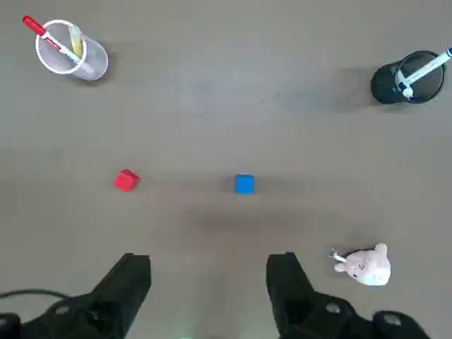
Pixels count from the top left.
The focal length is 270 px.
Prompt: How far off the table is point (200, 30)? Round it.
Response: 0 cm

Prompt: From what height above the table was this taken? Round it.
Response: 60 cm

